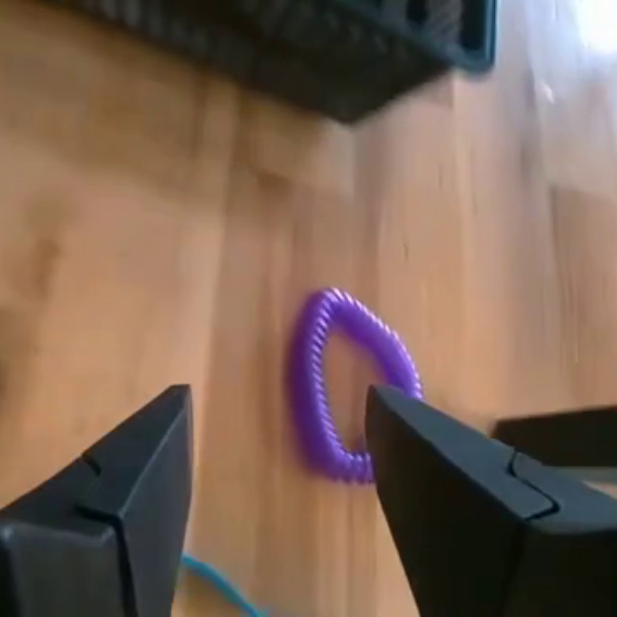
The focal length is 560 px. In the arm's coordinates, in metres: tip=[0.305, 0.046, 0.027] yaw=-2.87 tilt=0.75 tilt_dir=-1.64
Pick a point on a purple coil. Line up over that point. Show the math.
Purple coil: at (335, 309)
Going straight down, the gripper lands at: (230, 427)
Gap right in the image: about 0.033 m
Gap up in the image: about 0.036 m
Image right, in the arm's axes = (cos(yaw), sin(yaw)) = (cos(-2.87), sin(-2.87)) = (-0.963, -0.268)
Image up, in the arm's axes = (-sin(yaw), cos(yaw)) = (0.268, -0.963)
Move = gap right * image right + gap up * image up = 0.033 * (-0.963, -0.268) + 0.036 * (0.268, -0.963) = (-0.022, -0.044) m
New position = tip + move = (0.305, 0.046) + (-0.022, -0.044) = (0.283, 0.002) m
Length of the move = sqrt((-0.022)^2 + (-0.044)^2) = 0.049 m
Lined up before moving (within 0.02 m)? 0.049 >= 0.02, so no
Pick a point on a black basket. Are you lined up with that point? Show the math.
Black basket: at (335, 53)
Going straight down, the gripper lands at: (230, 427)
Gap right in the image: about 0.018 m
Gap up in the image: about 0.095 m
Image right, in the arm's axes = (cos(yaw), sin(yaw)) = (cos(-2.87), sin(-2.87)) = (-0.963, -0.268)
Image up, in the arm's axes = (-sin(yaw), cos(yaw)) = (0.268, -0.963)
Move = gap right * image right + gap up * image up = 0.018 * (-0.963, -0.268) + 0.095 * (0.268, -0.963) = (0.008, -0.096) m
New position = tip + move = (0.305, 0.046) + (0.008, -0.096) = (0.313, -0.050) m
Length of the move = sqrt(0.008^2 + (-0.096)^2) = 0.096 m
Lined up (within 0.02 m)? 0.096 >= 0.02, so no
